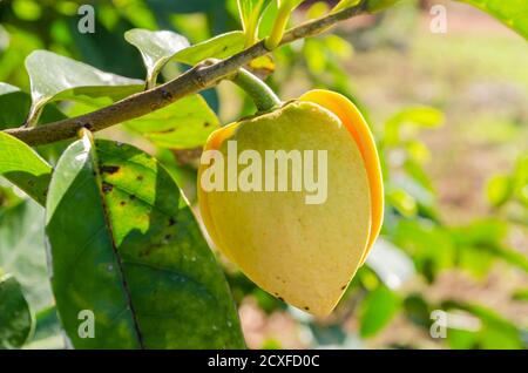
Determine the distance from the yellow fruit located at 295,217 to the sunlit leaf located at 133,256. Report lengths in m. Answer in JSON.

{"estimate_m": 0.029}

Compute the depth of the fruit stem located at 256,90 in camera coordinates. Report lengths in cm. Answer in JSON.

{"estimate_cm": 25.9}

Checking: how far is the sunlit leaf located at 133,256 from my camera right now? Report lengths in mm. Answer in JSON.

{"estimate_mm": 242}

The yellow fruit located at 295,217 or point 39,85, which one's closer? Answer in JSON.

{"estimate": "yellow fruit located at 295,217"}

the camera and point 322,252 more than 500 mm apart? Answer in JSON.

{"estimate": false}

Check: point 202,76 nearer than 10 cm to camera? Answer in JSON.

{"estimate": false}

